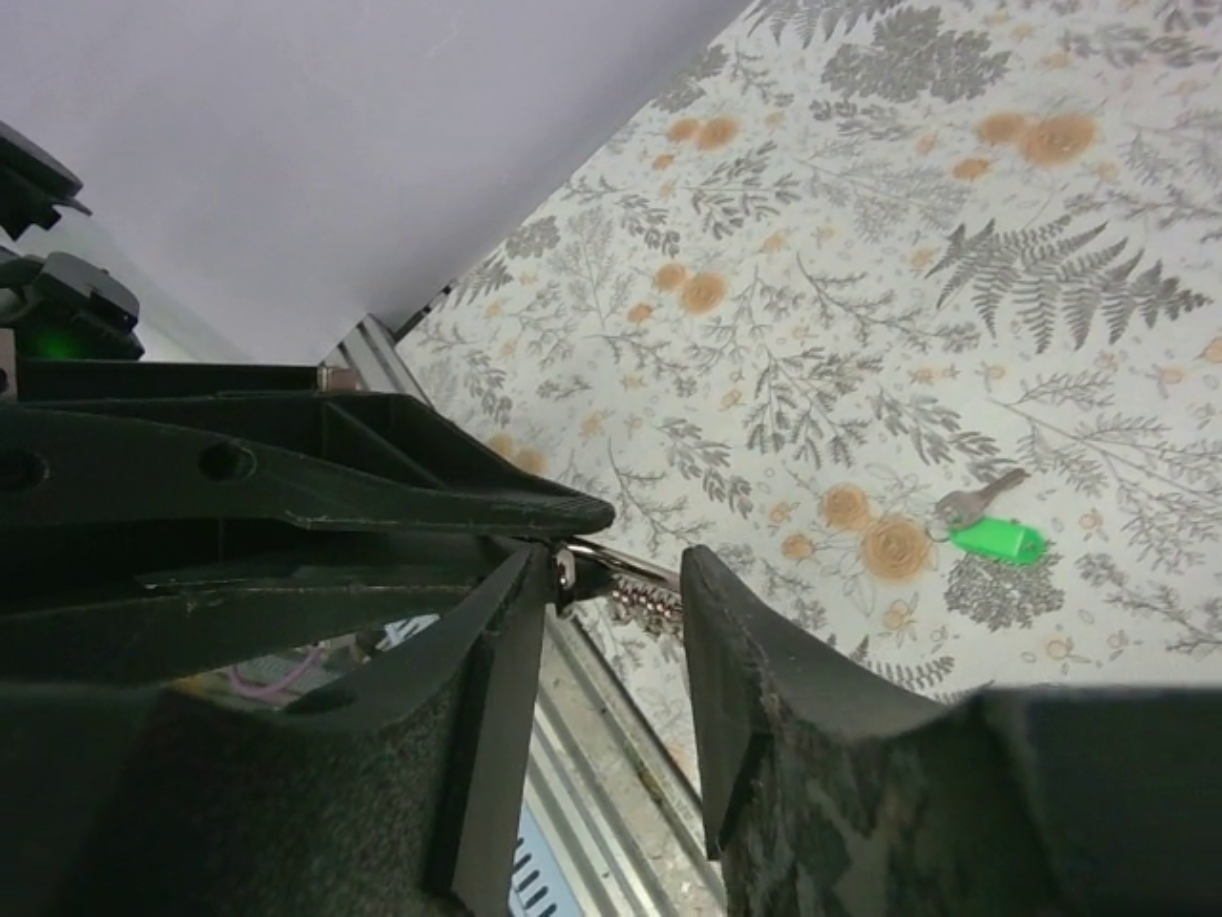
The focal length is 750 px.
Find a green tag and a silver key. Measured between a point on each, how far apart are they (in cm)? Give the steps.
Green tag: at (999, 539), depth ≈ 40.8 cm
Silver key: at (961, 507), depth ≈ 42.6 cm
Difference across the image ≈ 2.1 cm
Depth difference = 42.6 − 40.8 = 1.8 cm
Distance = √(difference across the image² + depth difference²) = √(2.1² + 1.8²) = 2.8 cm
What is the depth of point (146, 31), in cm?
57.1
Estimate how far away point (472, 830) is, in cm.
7.1
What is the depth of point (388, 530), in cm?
15.3
